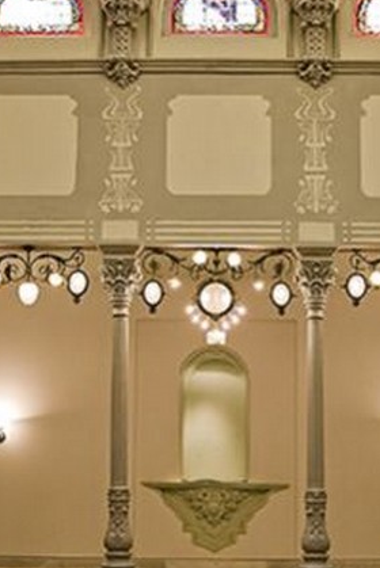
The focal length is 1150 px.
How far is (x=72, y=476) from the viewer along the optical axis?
13.8 metres

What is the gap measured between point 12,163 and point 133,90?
1.29 metres

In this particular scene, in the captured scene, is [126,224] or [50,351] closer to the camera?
[126,224]

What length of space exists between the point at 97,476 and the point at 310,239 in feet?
15.9

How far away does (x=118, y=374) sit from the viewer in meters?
10.5

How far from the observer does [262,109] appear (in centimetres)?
1066

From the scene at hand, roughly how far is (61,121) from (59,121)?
0.02 metres

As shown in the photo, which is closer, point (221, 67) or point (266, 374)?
point (221, 67)

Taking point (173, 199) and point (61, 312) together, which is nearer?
point (173, 199)

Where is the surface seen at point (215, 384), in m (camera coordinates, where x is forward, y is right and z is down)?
(14.15, 0.31, 1.24)

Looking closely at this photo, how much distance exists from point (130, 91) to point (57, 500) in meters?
5.43

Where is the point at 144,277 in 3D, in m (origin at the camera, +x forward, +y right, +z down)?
(10.88, -0.43, -0.06)

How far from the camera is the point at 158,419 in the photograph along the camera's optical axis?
14.0m

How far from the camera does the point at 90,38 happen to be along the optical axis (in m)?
10.9

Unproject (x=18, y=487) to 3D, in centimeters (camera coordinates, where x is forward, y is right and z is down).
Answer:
(1381, -207, 246)

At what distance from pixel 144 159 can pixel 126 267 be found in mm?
1000

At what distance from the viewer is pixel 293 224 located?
10443mm

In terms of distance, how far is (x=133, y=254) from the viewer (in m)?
10.4

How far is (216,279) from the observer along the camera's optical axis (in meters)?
10.3

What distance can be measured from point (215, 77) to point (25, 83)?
174cm

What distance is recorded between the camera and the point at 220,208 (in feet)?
34.3
